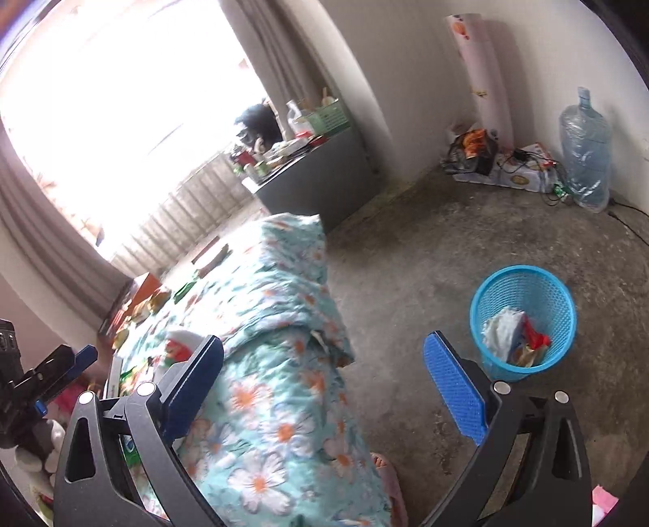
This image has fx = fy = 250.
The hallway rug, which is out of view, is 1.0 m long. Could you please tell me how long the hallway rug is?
The hallway rug is 1.0 m long.

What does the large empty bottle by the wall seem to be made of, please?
It seems to be made of clear, bluish plastic.

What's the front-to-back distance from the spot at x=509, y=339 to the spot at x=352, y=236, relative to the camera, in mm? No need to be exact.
732

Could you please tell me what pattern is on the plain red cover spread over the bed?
The cover is actually light blue-green rather than red, and it has a pattern of flowers.

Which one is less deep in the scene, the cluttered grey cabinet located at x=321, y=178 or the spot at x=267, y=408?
spot at x=267, y=408

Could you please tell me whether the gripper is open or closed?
It is open.

